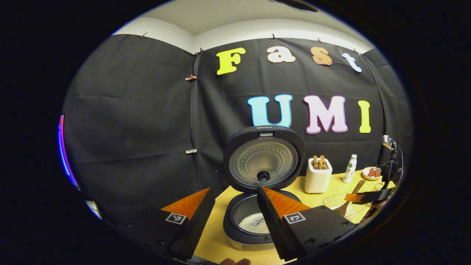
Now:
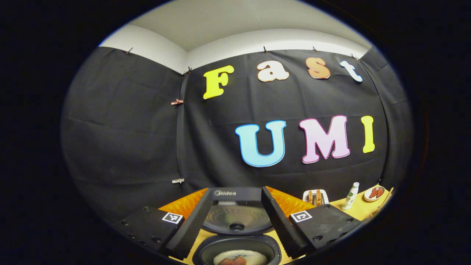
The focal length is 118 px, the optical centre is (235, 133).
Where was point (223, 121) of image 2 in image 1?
[236, 93]
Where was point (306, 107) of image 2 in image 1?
[309, 86]
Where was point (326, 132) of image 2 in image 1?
[327, 108]
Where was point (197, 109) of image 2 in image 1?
[210, 84]
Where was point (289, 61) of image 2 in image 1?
[296, 47]
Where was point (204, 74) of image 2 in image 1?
[217, 54]
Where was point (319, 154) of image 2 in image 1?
[321, 126]
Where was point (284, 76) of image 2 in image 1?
[291, 59]
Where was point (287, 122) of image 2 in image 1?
[294, 96]
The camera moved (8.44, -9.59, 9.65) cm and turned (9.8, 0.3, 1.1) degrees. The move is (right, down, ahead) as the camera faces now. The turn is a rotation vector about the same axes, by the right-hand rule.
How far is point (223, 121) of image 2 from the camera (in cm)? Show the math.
In image 1: (236, 93)
Lens distortion: too large to triangulate
Estimated depth ≈ 81.7 cm
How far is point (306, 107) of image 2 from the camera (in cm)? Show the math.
In image 1: (309, 86)
Lens distortion: too large to triangulate
Estimated depth ≈ 63.5 cm
